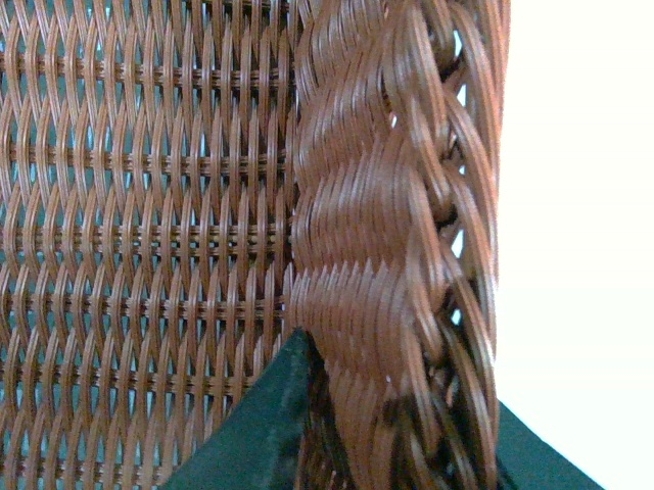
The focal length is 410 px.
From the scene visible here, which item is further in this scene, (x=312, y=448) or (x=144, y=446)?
(x=144, y=446)

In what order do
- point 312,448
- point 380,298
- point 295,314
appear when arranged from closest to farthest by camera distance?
point 380,298, point 312,448, point 295,314

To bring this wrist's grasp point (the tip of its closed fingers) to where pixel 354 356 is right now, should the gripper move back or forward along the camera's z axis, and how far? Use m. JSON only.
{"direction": "back", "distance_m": 0.026}

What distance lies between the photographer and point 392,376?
0.063 meters

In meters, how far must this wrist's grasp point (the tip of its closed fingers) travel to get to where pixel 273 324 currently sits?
0.039

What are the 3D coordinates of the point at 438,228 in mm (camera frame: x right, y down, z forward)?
(17, -3, 62)

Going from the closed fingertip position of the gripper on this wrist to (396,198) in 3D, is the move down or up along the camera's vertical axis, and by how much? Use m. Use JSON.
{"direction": "up", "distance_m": 0.031}

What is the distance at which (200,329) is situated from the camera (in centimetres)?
13.2

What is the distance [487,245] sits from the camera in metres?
0.059

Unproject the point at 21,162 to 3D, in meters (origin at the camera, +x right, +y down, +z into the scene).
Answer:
(-0.097, -0.028, 0.128)

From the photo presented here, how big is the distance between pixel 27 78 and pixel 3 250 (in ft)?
0.182

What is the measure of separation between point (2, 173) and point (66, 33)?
4.9 cm

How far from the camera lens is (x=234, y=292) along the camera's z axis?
5.11 inches

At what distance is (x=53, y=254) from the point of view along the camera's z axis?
0.131 meters

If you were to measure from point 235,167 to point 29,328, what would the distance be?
3.38 inches

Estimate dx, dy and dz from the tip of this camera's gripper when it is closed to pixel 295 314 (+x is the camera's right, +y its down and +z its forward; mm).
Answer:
(-17, -3, 21)

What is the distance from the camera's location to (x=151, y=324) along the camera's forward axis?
132mm

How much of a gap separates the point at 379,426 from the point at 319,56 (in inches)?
3.58

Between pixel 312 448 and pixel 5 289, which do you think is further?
pixel 5 289

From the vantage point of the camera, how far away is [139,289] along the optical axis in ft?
0.432

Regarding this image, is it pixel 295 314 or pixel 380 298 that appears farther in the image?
pixel 295 314

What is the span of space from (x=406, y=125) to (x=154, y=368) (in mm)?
114

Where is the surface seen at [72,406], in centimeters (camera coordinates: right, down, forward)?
(-8.5, 5.2, 13.4)

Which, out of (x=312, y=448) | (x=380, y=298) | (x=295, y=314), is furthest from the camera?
(x=295, y=314)

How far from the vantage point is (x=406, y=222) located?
0.203 feet

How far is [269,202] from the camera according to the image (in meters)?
0.132

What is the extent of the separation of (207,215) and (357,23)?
73 mm
